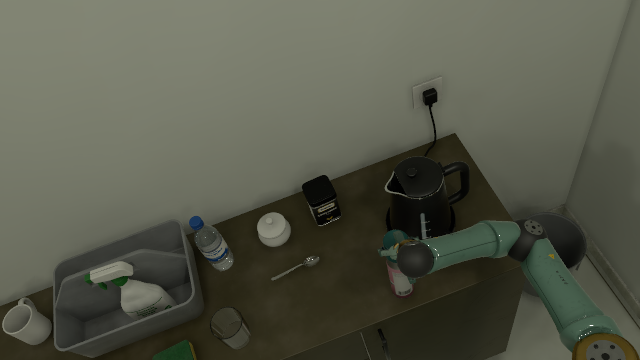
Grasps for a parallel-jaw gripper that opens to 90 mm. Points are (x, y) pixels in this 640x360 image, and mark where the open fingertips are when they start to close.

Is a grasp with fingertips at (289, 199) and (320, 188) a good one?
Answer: No

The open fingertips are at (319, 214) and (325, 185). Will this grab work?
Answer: No

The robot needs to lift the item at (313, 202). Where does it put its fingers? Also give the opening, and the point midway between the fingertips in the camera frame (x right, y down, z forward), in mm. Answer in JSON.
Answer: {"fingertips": [[305, 202], [336, 189]], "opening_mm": 89, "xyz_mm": [2, 43, 1451]}

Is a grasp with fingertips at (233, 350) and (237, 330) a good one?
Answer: No

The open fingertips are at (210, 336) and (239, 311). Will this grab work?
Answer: No

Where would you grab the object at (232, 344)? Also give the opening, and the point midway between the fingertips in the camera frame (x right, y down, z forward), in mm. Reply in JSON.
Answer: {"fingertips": [[226, 349], [250, 320]], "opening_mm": 88, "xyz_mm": [-194, 368, 1296]}

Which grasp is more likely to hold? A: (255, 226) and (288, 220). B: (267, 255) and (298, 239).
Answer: A

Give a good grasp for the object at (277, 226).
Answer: [[257, 235], [287, 219]]

